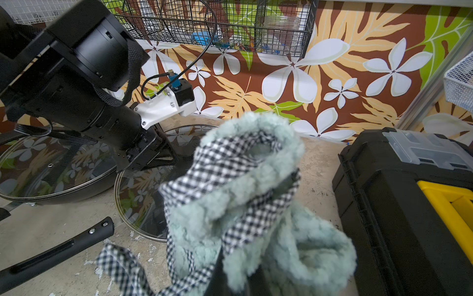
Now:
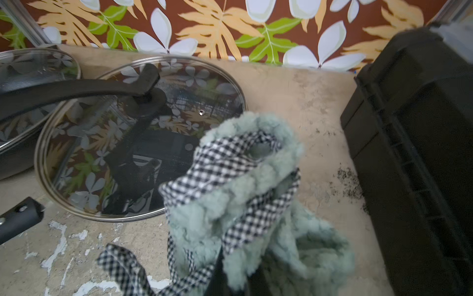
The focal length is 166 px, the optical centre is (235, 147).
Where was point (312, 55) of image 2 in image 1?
[312, 127]
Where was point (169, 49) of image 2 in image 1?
[201, 111]
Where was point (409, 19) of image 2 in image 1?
[385, 111]
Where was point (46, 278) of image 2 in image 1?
[97, 282]
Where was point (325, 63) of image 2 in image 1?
[323, 133]
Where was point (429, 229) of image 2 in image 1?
[380, 277]
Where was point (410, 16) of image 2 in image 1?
[385, 110]
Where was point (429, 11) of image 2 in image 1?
[399, 109]
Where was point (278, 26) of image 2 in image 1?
[285, 106]
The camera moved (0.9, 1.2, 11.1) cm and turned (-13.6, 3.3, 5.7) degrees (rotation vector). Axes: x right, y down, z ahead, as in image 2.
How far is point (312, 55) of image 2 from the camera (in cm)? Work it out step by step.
In image 1: (312, 127)
Lens distortion: small, but non-square pixels can throw off triangulation
Depth by eye ≈ 50.7 cm
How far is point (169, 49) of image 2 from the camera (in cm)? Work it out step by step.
In image 1: (201, 111)
Lens distortion: small, but non-square pixels can throw off triangulation
Depth by eye ≈ 56.7 cm
